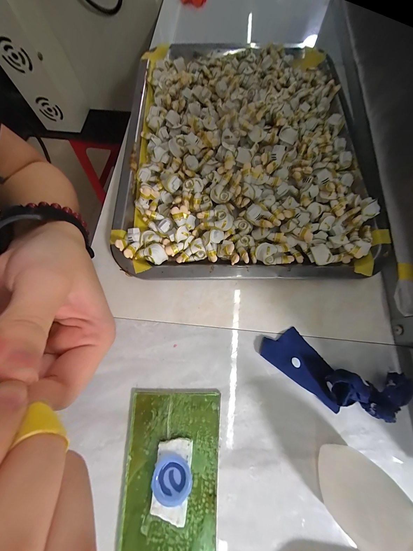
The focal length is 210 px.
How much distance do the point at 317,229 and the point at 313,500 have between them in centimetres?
21.3

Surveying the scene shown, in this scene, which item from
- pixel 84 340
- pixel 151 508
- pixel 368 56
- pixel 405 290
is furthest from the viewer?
pixel 368 56

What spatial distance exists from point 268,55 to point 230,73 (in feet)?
0.23

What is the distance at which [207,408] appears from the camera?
16.6 cm

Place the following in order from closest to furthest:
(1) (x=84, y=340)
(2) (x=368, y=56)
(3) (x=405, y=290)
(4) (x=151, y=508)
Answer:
(1) (x=84, y=340) → (4) (x=151, y=508) → (3) (x=405, y=290) → (2) (x=368, y=56)

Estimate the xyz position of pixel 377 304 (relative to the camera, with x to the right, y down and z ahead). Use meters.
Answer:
(0.160, 0.027, 0.195)

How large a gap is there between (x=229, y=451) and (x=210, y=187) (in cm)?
22.6

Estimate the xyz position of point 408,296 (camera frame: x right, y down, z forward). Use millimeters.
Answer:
(168, 18, 174)

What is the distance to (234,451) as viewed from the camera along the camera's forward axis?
0.16 metres

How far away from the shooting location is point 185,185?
197 mm

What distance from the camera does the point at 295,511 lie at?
5.82 inches

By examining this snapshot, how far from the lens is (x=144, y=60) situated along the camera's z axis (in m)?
0.28

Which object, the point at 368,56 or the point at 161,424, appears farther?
the point at 368,56

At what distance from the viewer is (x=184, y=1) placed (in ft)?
1.16

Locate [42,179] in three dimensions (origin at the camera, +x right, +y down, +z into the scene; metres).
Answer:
(-0.192, -0.113, 0.245)

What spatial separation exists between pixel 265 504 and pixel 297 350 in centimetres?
10.9

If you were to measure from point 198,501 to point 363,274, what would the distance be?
8.59 inches

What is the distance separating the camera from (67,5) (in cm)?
38.4

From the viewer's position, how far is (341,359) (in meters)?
0.18

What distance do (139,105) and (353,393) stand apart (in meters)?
0.37

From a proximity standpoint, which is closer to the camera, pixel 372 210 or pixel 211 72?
pixel 372 210

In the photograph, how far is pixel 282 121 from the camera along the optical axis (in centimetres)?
22.0
